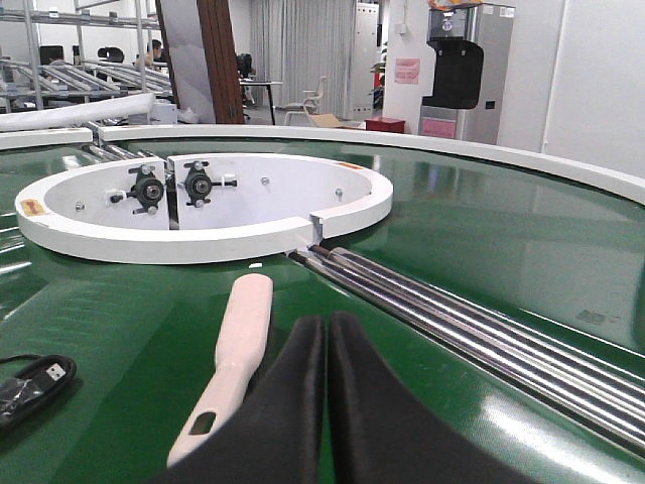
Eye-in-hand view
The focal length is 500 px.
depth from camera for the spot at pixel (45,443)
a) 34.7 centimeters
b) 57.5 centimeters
a
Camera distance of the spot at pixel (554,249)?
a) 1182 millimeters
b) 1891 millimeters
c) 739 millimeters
c
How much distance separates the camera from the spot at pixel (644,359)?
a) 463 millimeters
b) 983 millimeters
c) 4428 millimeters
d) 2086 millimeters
a
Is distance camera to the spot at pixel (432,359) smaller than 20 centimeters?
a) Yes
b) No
b
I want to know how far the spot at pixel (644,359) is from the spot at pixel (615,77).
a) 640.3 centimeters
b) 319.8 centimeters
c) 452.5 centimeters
b
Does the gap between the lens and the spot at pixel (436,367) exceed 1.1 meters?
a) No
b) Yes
a
